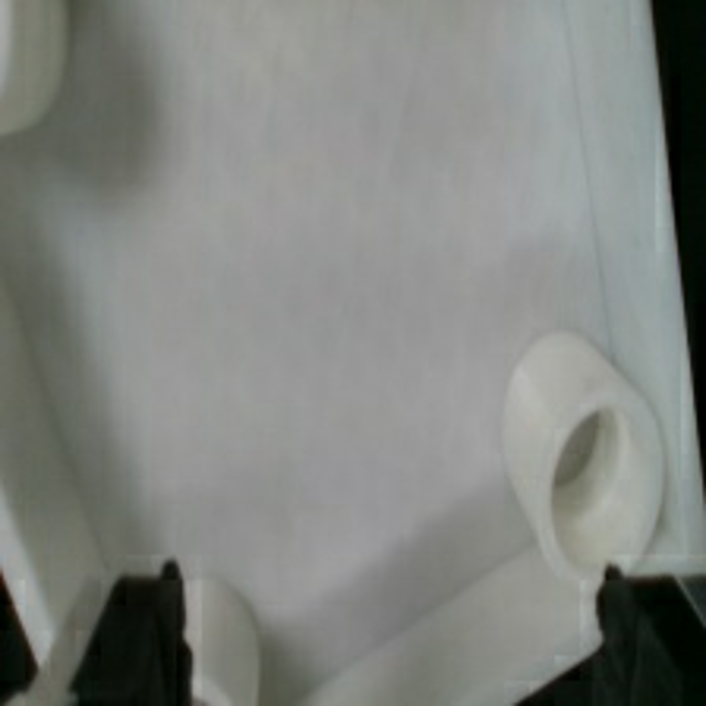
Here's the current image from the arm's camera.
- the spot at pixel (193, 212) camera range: 133 mm
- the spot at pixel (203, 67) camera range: 127 mm
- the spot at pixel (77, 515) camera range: 139 mm
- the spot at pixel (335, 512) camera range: 149 mm
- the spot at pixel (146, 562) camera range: 147 mm
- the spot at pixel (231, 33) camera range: 127 mm
